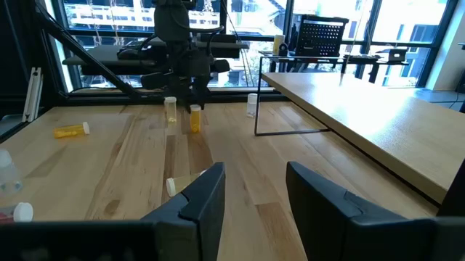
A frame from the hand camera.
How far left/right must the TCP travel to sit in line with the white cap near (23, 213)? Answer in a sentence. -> The lateral offset of the white cap near (23, 213) from the gripper fingertips is 270 millimeters left.
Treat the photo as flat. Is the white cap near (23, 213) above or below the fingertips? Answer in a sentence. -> The white cap near (23, 213) appears below the fingertips in the photo.
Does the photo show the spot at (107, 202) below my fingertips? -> Yes.
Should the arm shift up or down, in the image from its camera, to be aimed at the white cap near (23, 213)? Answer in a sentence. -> In the camera picture, the vertical way to aim at the white cap near (23, 213) is down.
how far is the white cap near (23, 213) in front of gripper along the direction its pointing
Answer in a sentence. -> The along-axis distance from the fingertips to the white cap near (23, 213) works out to 132 millimeters.
